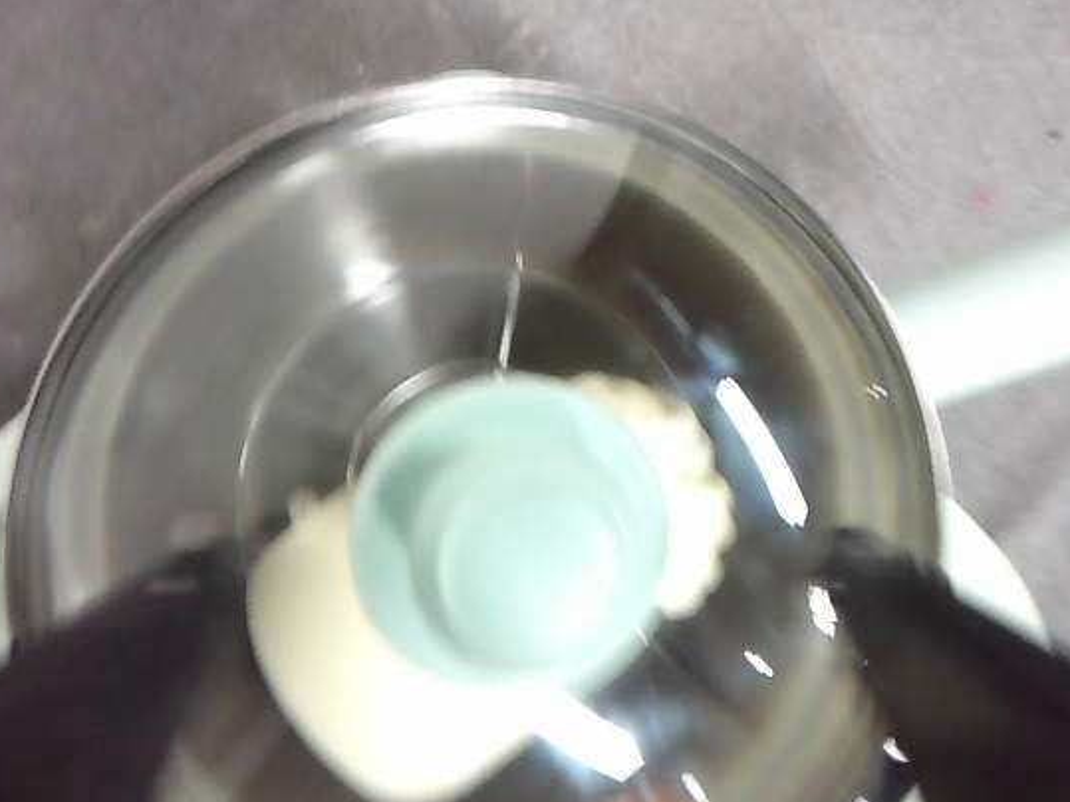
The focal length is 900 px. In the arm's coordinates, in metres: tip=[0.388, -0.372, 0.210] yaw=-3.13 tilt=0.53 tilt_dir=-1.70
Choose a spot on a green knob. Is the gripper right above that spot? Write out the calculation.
Green knob: pixel (509, 550)
Going straight down, the gripper lands at: (540, 558)
Error right in the image: about -0.005 m
Error up in the image: about 0.002 m
Image right, in the arm's axes = (cos(yaw), sin(yaw)) = (cos(-3.13), sin(-3.13)) = (-1.000, -0.012)
Image up, in the arm's axes = (-sin(yaw), cos(yaw)) = (0.012, -1.000)
Move = error right * image right + error up * image up = -0.005 * (-1.000, -0.012) + 0.002 * (0.012, -1.000) = (0.005, -0.002) m
Goal = tip + move = (0.388, -0.372) + (0.005, -0.002) = (0.393, -0.374) m
Distance to move = sqrt(0.005^2 + (-0.002)^2) = 0.005 m
Lined up (within 0.02 m)? 0.005 < 0.02, so yes
